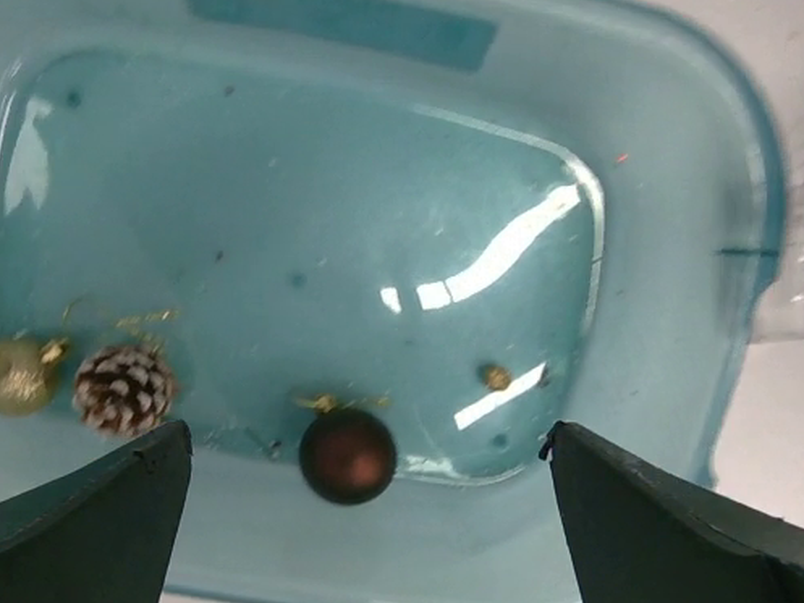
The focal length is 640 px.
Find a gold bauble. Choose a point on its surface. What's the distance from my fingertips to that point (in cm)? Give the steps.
Where the fingertips would meet: pixel (369, 437), depth ≈ 14.9 cm
Gold bauble: pixel (13, 374), depth ≈ 28.8 cm
Forward = object depth - fingertip depth = 28.8 - 14.9 = 13.9 cm
Right of the fingertips ≈ -16.4 cm
Down from the fingertips ≈ -1.3 cm
Straight-line distance = √(forward² + right² + down²) = √(13.9² + (-16.4)² + (-1.3)²) = 21.5 cm
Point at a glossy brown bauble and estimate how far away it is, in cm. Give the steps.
Location: (348, 451)
Edge pixels: (300, 455), (397, 455)
Apparent span = 397 - 300 = 97 px
True span ≈ 4.5 cm
Depth = focal length · true span / apparent span = 640 · 4.5 / 97 = 29.7 cm
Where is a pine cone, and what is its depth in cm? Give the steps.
Location: (125, 385)
Edge pixels: (75, 391), (175, 391)
Apparent span = 175 - 75 = 100 px
True span ≈ 4.4 cm
Depth = focal length · true span / apparent span = 640 · 4.4 / 100 = 28.2 cm
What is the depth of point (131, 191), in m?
0.30
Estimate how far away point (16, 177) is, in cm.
29.9
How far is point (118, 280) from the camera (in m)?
0.31
